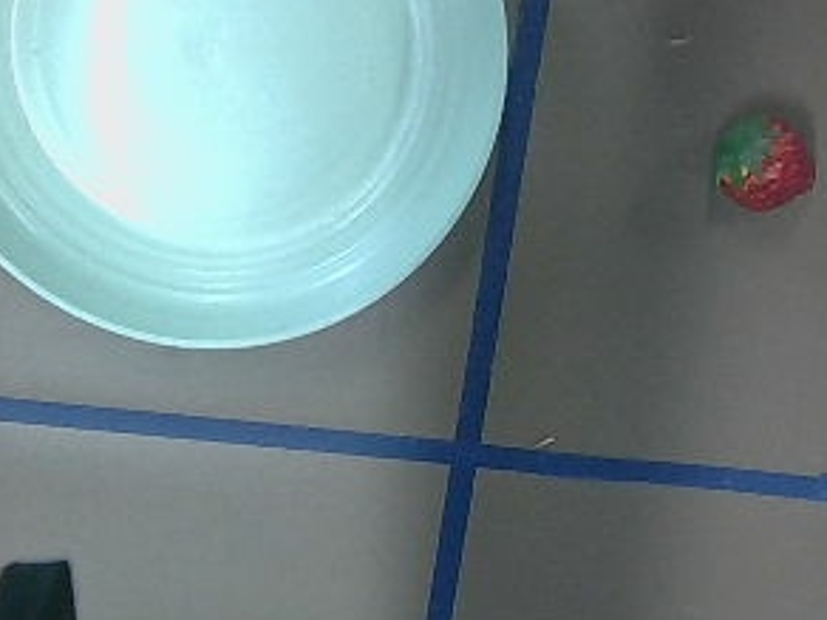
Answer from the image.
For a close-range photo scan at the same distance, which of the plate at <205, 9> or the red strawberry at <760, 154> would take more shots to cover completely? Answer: the plate
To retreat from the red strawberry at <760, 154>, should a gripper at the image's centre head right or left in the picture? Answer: left
